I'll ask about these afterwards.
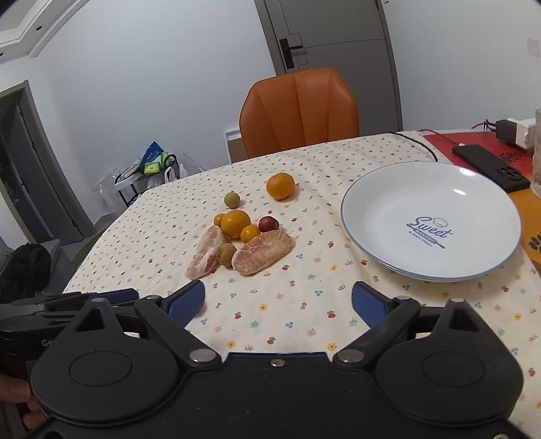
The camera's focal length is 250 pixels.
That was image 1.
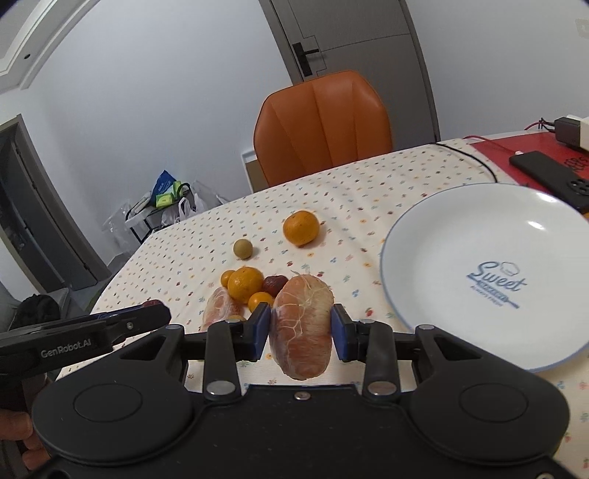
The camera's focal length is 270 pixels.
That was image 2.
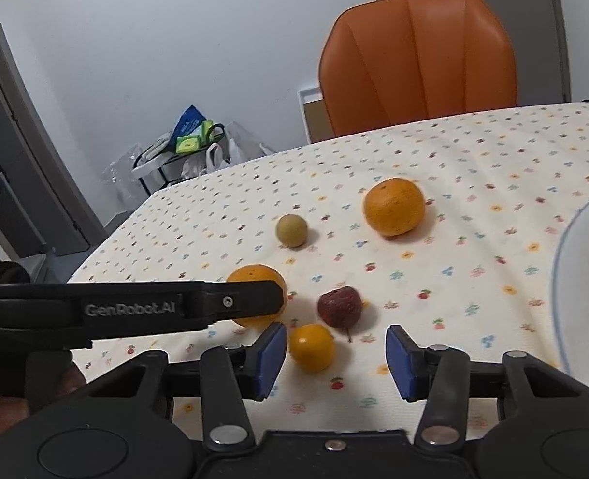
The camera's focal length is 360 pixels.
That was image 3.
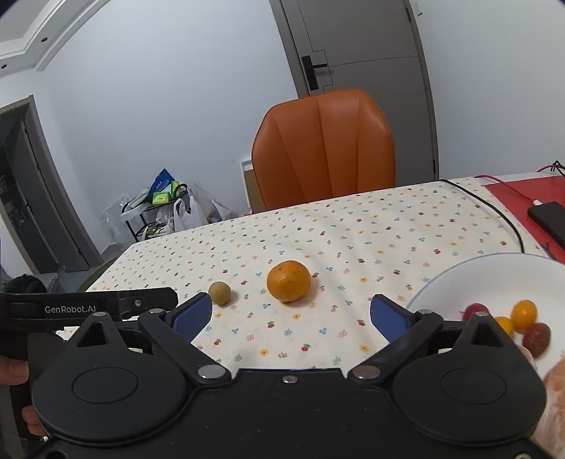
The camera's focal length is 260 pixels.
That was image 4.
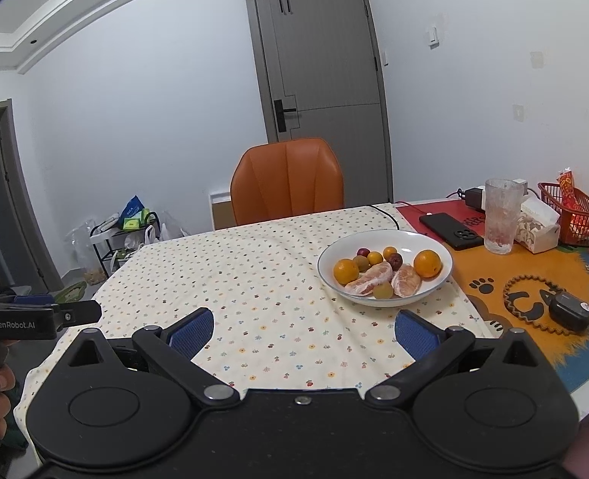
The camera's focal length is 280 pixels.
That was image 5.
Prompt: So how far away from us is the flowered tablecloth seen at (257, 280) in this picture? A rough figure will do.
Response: 0.5 m.

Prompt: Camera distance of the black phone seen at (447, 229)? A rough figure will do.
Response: 0.5 m.

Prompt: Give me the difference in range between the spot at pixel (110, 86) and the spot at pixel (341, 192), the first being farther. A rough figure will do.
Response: 0.6 m.

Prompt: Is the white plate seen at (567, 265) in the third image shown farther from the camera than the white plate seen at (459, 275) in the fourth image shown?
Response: No.

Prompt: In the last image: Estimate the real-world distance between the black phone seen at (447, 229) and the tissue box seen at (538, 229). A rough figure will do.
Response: 0.2 m.

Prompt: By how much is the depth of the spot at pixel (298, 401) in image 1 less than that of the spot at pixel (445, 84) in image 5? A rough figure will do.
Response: 1.0 m.

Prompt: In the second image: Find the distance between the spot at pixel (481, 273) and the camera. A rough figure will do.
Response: 0.2 m.

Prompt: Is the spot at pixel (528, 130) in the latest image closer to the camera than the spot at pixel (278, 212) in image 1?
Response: No.

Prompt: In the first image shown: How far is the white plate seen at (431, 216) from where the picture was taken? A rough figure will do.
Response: 0.3 m.

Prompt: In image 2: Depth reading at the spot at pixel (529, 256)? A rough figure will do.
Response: 0.2 m.

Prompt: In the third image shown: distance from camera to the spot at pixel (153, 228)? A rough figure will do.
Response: 0.5 m.

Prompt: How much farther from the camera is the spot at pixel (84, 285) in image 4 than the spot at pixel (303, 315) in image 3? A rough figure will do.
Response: 1.9 m.

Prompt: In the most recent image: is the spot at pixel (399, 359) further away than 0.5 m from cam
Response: No.

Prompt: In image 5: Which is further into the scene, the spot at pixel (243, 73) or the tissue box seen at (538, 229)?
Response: The spot at pixel (243, 73).

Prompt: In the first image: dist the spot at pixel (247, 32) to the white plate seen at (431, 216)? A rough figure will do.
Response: 1.9 m.

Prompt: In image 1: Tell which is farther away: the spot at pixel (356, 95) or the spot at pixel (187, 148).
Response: The spot at pixel (187, 148).

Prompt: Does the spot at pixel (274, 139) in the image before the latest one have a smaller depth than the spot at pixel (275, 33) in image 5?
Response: Yes.

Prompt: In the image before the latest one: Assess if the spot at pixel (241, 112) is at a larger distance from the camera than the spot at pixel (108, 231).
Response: No.

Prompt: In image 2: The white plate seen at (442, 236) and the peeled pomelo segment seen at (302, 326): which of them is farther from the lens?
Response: The white plate.

